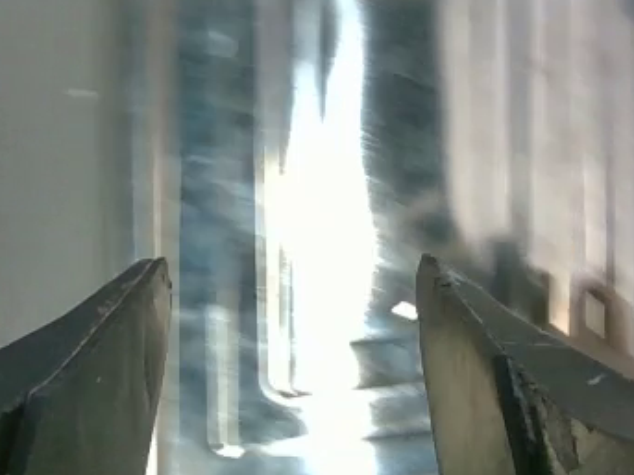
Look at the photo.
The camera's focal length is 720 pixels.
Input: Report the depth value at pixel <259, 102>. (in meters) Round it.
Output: About 0.31m.
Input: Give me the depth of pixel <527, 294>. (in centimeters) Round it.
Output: About 36cm.
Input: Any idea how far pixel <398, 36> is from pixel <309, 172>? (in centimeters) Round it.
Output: About 8cm.
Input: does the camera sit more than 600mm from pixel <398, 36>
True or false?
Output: False.
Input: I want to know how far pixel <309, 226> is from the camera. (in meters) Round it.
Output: About 0.32m.
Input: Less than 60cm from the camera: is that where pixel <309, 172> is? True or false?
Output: True.
